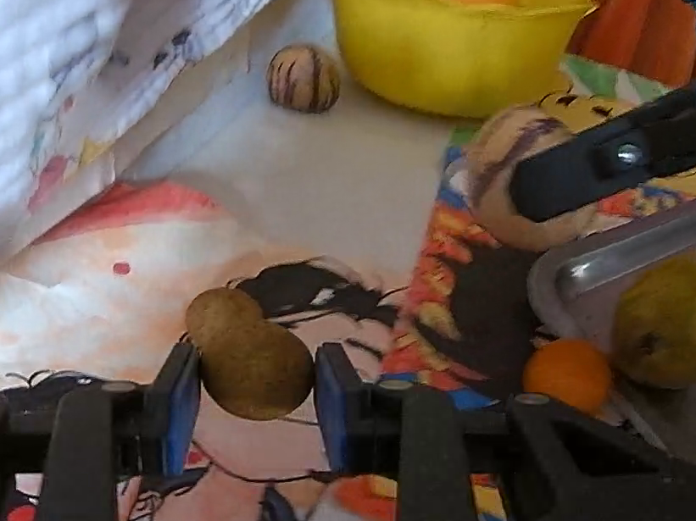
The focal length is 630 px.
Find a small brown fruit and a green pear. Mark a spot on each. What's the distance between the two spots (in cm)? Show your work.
Small brown fruit: at (258, 372), depth ≈ 14.6 cm
Green pear: at (676, 336), depth ≈ 19.2 cm
Gap across the image ≈ 15.5 cm
Depth gap = 19.2 - 14.6 = 4.6 cm
Straight-line distance = √(gap across the image² + depth gap²) = √(15.5² + 4.6²) = 16.2 cm
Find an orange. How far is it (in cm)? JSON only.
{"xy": [567, 374], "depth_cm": 20.4}
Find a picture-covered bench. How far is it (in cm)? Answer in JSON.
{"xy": [167, 264], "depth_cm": 27.4}
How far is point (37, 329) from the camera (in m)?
0.235
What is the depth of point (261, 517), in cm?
18.2
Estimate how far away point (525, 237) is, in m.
0.182
